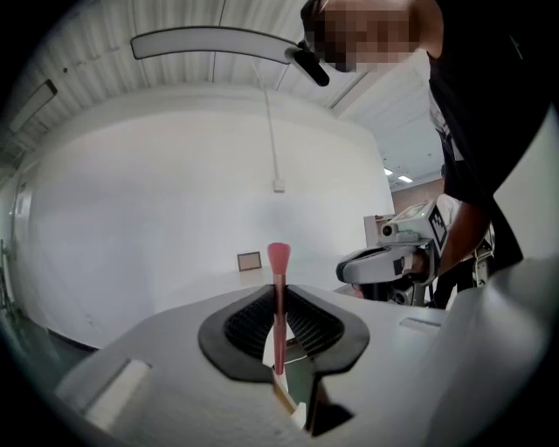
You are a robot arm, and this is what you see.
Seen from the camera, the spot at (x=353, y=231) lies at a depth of 1312 millimeters.
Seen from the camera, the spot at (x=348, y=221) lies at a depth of 1300 millimeters.
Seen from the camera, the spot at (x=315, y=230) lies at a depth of 1119 millimeters.
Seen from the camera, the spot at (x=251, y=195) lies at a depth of 941 millimeters.
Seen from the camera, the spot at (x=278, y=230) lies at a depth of 986 millimeters.
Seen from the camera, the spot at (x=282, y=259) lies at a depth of 114 millimeters.
